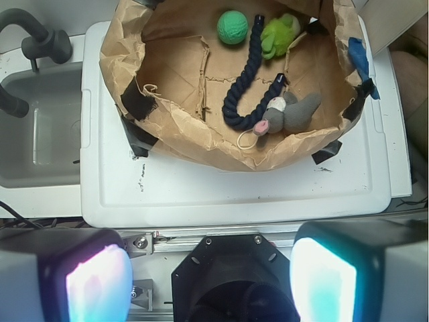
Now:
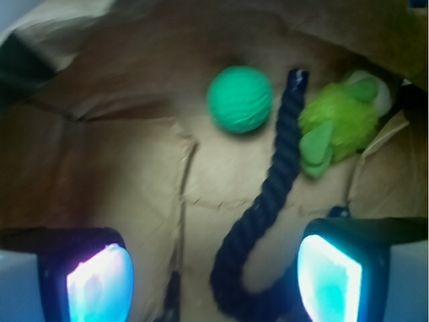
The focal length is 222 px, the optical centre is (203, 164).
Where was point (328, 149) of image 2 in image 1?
[273, 47]
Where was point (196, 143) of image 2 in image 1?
[210, 51]
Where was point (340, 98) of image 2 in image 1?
[277, 24]
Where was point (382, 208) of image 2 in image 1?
[301, 78]
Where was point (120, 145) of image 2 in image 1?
[167, 53]
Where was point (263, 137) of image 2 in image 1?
[244, 48]
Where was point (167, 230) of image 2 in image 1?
[196, 93]
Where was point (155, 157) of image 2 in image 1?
[188, 58]
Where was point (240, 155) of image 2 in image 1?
[232, 56]
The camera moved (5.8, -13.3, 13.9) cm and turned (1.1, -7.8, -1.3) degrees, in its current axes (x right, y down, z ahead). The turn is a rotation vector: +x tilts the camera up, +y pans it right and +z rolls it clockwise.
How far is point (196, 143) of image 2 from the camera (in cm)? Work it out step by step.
Match in image 1: (210, 51)
Lens distortion: small
Without the rotation = (210, 51) rotated by (-1.1, 7.8, 1.3) degrees = (243, 55)
Disparity in y = 55 - 143 = -88 px
Pixels from centre = 55 - 164 = -109 px
Depth = (focal length * move down - pixels from centre * move ahead) / disparity = (222 * (-13.3) - (-109) * 13.9) / (-88) = (-2952.6 - (-1515.1)) / (-88) = -1437.5 / (-88) = 16.3 cm
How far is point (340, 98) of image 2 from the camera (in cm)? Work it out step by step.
Match in image 1: (277, 24)
Lens distortion: too large to triangulate
Depth: about 11.7 cm
